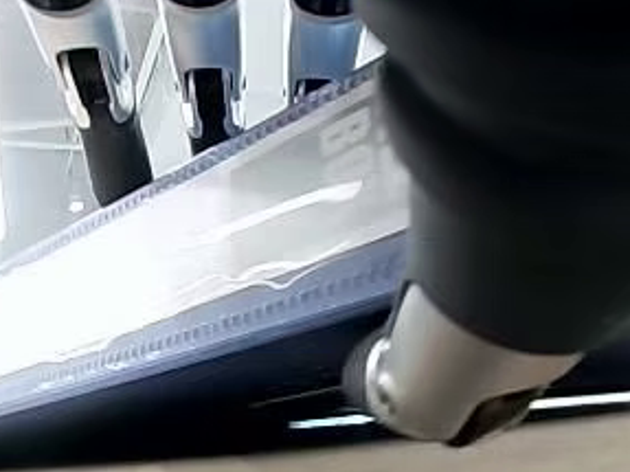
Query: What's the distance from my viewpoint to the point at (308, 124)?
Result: That's 10.0 centimeters.
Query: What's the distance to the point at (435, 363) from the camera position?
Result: 8.3 centimeters or so.
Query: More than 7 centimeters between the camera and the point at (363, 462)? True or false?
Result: true
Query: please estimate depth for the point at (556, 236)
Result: Depth: 6.4 centimeters.
